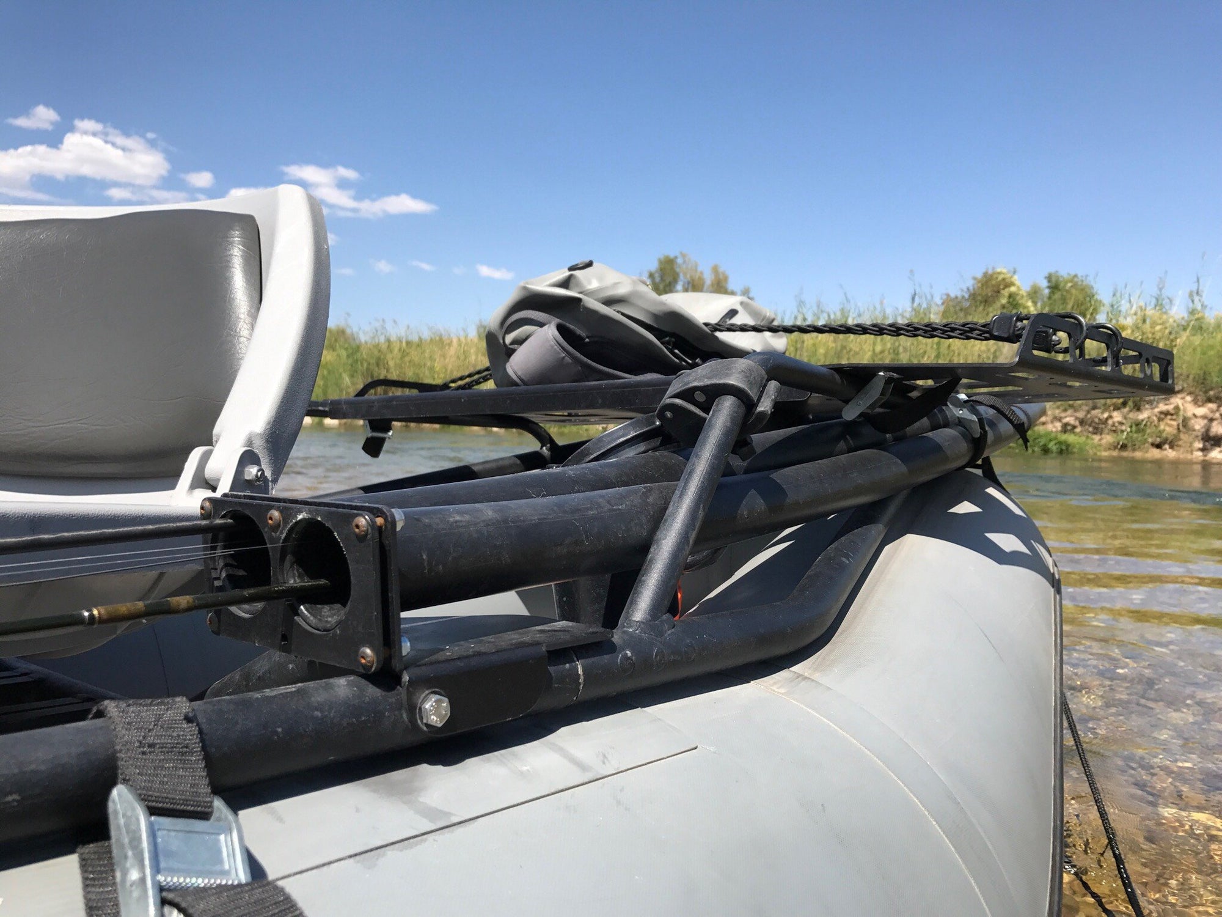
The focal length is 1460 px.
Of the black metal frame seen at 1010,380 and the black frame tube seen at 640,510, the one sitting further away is the black metal frame.
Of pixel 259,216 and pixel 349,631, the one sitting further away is pixel 259,216.
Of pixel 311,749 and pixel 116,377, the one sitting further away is pixel 116,377.
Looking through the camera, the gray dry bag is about 5 feet away.
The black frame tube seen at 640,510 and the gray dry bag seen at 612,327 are 2 feet apart.
